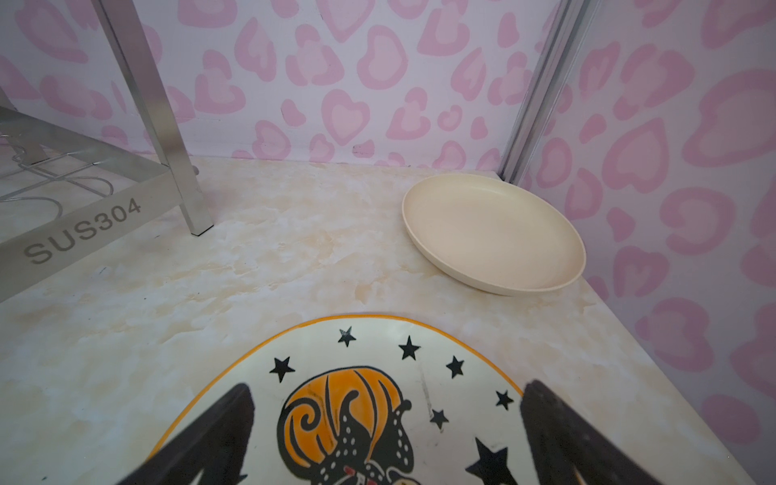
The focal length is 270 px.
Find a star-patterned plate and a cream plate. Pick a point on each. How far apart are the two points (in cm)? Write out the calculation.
Star-patterned plate: pixel (381, 403), depth ≈ 16.9 cm
Cream plate: pixel (491, 235), depth ≈ 32.8 cm
Offset across the image ≈ 16.6 cm
Depth offset = 32.8 − 16.9 = 15.9 cm
Distance = √(offset across the image² + depth offset²) = √(16.6² + 15.9²) = 23.0 cm
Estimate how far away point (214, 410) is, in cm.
8.0
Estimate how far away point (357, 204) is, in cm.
34.6
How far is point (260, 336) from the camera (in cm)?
20.3
